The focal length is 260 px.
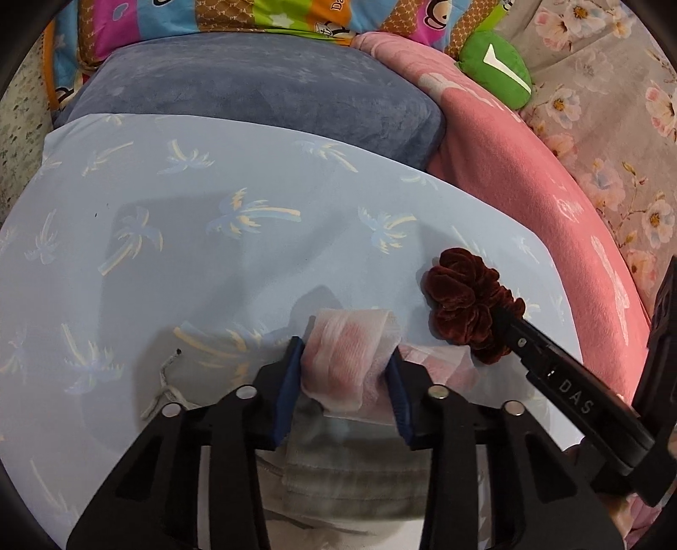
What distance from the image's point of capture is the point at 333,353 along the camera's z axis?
0.098m

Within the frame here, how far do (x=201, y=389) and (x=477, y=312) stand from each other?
0.527ft

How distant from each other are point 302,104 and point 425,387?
0.381 metres

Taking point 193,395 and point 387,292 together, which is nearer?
point 193,395

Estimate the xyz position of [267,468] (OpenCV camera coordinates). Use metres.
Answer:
(-0.035, 0.086, 0.090)

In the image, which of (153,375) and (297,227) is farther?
(297,227)

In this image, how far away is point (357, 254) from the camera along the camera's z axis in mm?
162

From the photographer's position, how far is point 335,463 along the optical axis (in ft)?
0.327

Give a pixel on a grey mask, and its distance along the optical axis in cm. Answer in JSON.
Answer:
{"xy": [350, 485], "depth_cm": 9.5}

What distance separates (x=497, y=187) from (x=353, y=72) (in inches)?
14.11

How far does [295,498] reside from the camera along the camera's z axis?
8.5cm

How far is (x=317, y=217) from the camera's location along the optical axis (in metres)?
0.166

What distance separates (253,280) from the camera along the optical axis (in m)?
0.132

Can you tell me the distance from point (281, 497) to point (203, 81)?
0.404 meters

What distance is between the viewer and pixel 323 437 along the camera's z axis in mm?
105

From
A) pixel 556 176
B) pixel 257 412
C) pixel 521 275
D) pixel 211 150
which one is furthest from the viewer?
pixel 556 176

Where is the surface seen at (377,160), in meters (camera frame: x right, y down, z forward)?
(0.031, -0.109, 0.226)

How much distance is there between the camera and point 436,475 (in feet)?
0.148
